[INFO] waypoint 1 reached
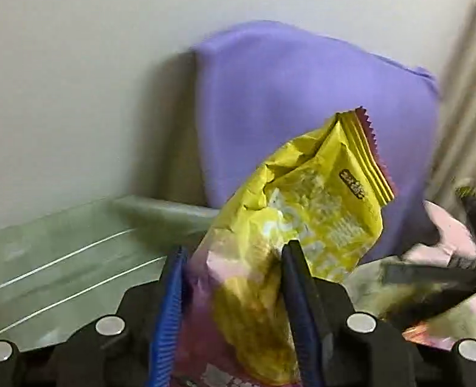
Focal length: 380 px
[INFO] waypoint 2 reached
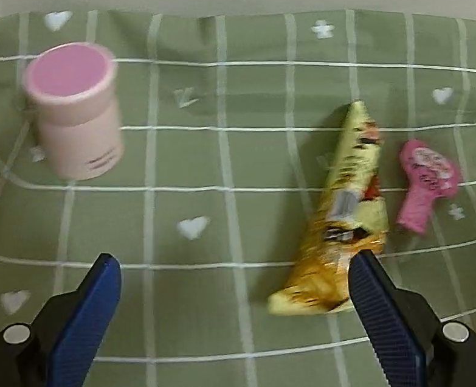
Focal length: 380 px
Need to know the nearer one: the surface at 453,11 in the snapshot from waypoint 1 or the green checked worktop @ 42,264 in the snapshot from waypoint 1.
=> the green checked worktop @ 42,264 in the snapshot from waypoint 1
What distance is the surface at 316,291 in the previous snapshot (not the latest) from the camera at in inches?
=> 3.7 in
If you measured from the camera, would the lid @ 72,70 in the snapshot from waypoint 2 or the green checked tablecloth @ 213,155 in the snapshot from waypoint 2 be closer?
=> the lid
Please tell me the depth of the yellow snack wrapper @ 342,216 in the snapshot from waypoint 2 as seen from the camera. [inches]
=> 7.4 in
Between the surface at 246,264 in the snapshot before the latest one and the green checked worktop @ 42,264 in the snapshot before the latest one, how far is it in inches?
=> 9.7 in
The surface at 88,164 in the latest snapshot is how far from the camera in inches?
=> 7.9 in
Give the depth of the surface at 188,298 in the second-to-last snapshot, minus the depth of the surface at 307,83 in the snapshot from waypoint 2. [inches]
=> -5.5 in
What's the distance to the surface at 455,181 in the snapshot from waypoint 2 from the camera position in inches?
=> 9.7 in
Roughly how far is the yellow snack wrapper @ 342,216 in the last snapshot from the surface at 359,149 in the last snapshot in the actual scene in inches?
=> 2.0 in
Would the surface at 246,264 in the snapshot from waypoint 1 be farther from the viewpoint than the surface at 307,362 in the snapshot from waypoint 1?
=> yes
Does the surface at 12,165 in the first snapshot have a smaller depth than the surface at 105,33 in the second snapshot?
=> no
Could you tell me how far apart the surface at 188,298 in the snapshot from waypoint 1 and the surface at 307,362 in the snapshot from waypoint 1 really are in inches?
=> 1.6 in
